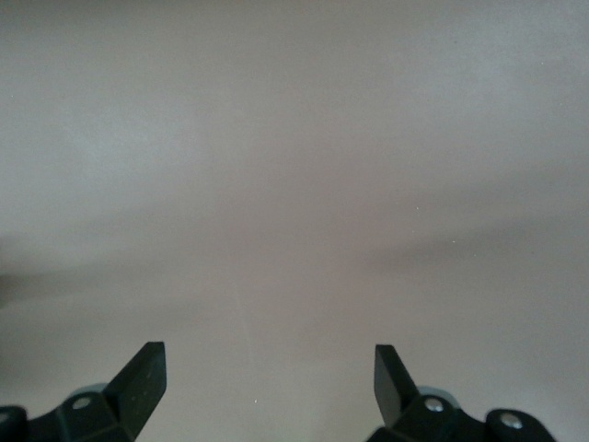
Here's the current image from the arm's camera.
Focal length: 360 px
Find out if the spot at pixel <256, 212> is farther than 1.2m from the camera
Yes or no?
no

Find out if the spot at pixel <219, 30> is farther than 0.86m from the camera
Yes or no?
no

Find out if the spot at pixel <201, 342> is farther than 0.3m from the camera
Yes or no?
yes

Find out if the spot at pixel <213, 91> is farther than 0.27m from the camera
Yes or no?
yes

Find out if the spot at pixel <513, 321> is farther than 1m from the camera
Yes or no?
no

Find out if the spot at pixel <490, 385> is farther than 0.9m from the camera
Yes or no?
no

